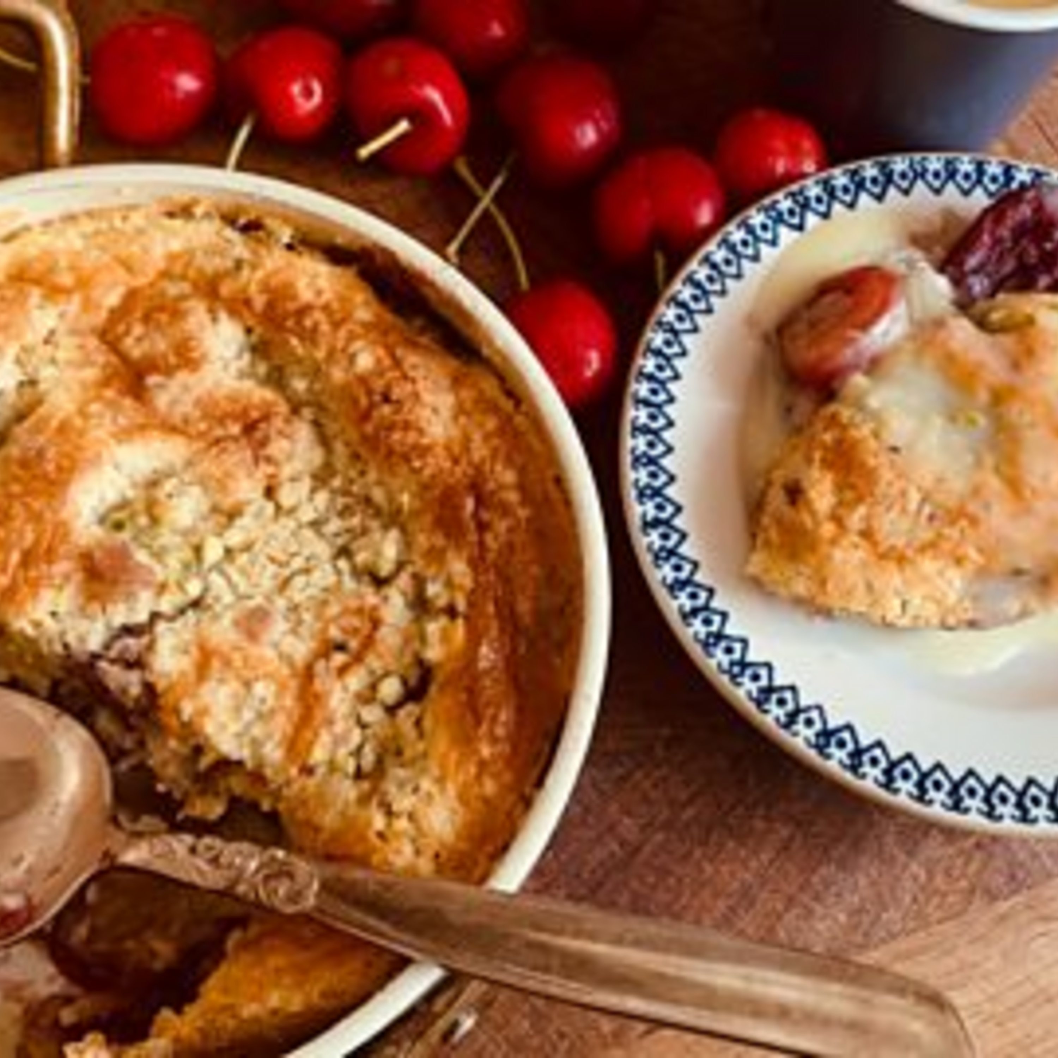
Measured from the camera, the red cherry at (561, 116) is 0.603 m away.
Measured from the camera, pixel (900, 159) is 0.601 m away.
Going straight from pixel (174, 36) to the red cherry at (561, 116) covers 0.075 m.
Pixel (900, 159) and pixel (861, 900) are 0.139 m apart.
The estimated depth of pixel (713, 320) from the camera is 0.587 m.
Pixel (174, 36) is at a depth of 0.605 m.
